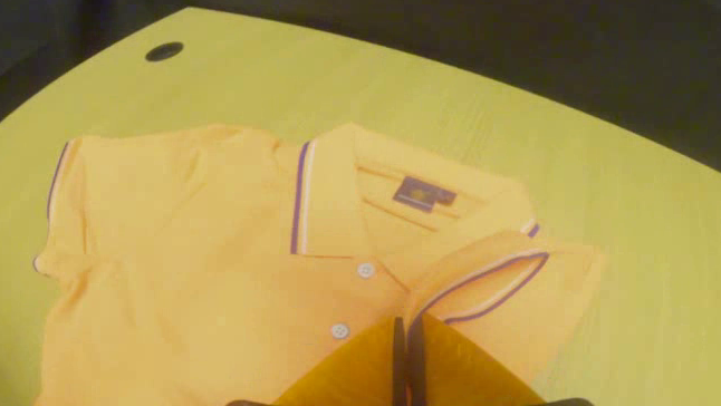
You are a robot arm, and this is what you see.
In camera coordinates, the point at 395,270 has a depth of 8.3 inches.
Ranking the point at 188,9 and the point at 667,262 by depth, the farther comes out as the point at 188,9.
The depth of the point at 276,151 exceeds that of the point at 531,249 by 1.9 inches.
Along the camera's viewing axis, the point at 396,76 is 14.4 inches out.
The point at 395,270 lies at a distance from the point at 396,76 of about 10.0 inches.
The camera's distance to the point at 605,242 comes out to 8.9 inches.
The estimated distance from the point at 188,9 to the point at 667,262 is 30.6 inches.
